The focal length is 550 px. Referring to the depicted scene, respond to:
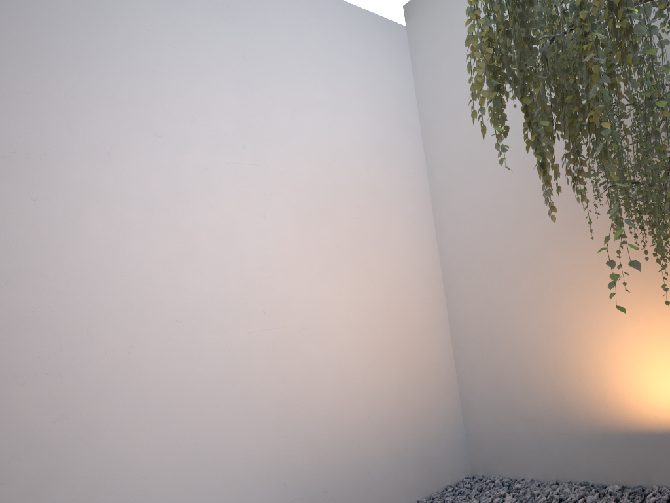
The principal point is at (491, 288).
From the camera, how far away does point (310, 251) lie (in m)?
3.09

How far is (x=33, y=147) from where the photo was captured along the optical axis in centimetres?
220

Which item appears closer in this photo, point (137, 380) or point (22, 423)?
point (22, 423)

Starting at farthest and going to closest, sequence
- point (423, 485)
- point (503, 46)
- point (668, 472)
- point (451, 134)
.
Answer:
point (451, 134)
point (423, 485)
point (668, 472)
point (503, 46)

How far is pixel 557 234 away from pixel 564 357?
72 centimetres

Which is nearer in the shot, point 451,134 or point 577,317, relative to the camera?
point 577,317

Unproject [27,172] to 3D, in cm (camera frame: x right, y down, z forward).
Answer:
(-184, -46, 218)

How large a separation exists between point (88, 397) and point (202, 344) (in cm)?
48

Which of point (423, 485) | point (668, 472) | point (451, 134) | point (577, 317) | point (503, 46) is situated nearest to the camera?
point (503, 46)

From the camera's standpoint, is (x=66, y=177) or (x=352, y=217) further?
(x=352, y=217)

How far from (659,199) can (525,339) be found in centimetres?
179

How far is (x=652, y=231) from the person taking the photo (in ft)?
7.32

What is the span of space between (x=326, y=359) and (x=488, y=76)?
1.94 m

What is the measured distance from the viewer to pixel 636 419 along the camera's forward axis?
296 cm

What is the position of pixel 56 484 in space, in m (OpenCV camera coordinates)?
(-1.63, 0.74, 2.09)

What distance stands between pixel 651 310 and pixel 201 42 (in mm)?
2712

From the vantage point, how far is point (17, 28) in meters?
2.23

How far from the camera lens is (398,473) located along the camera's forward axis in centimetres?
330

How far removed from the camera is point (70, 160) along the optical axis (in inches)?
90.3

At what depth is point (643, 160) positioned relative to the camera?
1.92 metres

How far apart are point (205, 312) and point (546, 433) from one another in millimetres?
2010

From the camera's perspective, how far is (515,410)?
11.4 feet

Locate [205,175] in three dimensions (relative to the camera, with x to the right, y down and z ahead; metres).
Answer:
(-1.41, -0.56, 2.71)
